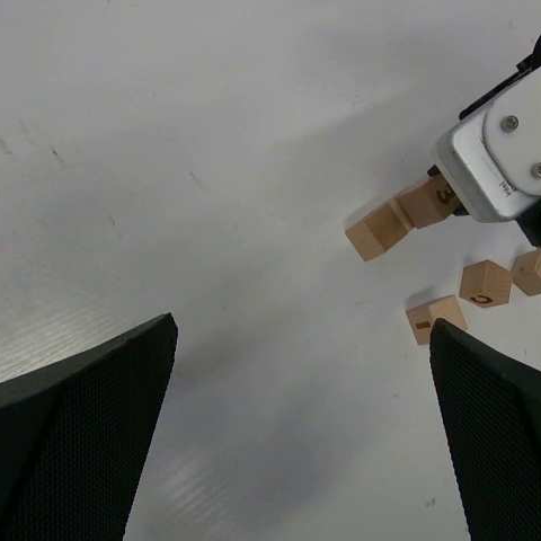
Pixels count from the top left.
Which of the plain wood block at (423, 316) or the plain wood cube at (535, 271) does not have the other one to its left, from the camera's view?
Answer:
the plain wood block
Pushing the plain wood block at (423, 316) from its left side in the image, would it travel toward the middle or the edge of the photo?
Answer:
the edge
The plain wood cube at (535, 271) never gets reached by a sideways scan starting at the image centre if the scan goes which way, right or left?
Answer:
left
